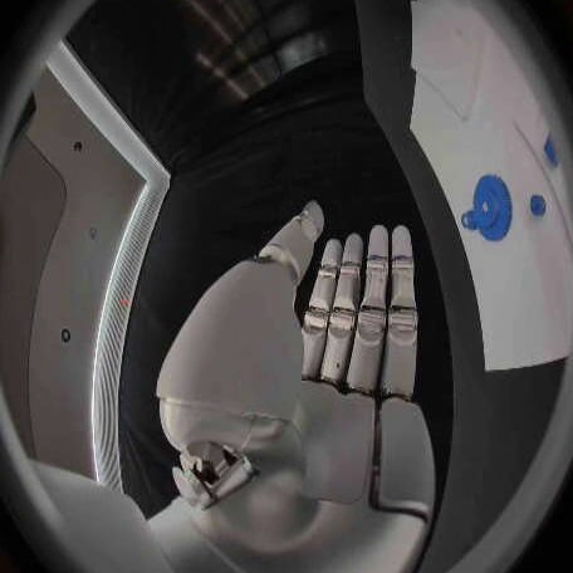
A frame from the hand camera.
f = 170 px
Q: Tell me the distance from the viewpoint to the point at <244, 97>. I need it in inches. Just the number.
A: 37.0
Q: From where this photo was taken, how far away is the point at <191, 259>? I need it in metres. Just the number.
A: 0.959
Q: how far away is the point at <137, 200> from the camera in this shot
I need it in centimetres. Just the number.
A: 116.3
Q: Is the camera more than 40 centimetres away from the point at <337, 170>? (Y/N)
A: Y
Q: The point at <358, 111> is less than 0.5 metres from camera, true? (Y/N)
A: N
